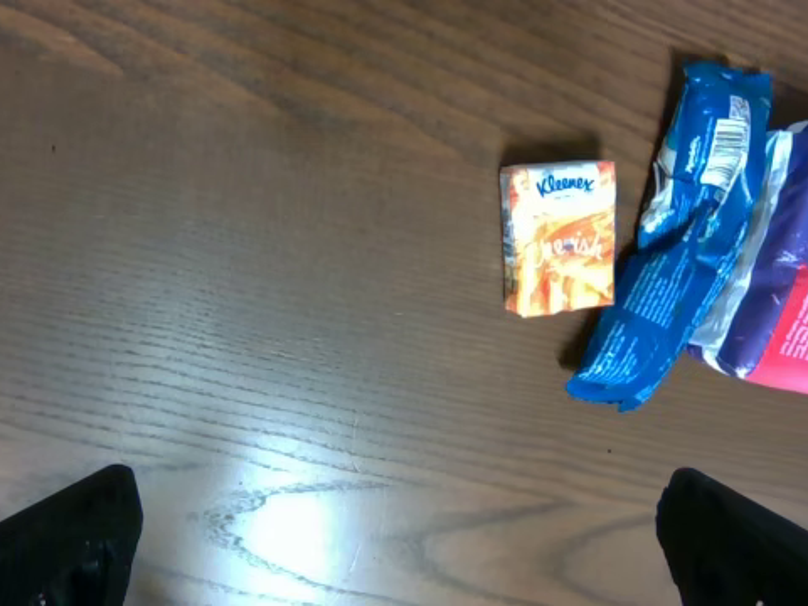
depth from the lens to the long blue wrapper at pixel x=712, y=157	268 millimeters.
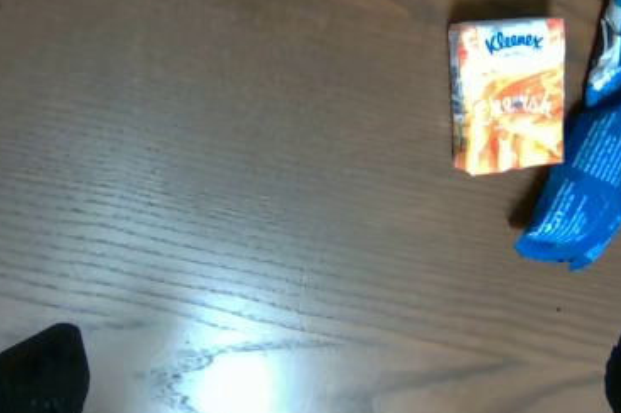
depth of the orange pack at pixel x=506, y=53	259 millimeters.
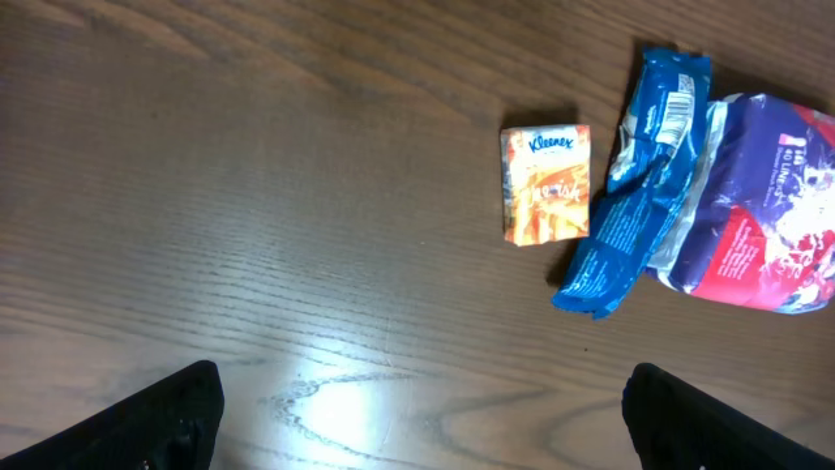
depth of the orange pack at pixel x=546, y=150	259 millimeters.
